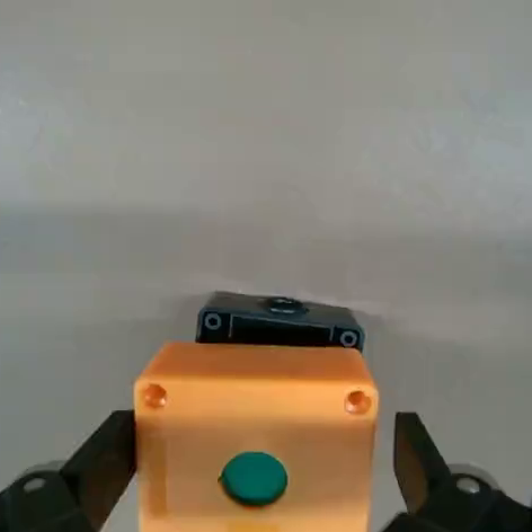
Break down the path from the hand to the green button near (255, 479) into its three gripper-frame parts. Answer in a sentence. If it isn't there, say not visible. Move 0.003 m left, 0.010 m down and 0.022 m back.
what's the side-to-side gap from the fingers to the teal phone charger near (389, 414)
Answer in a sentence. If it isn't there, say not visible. not visible
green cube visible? no
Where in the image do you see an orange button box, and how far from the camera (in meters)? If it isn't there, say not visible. (257, 444), 0.134 m
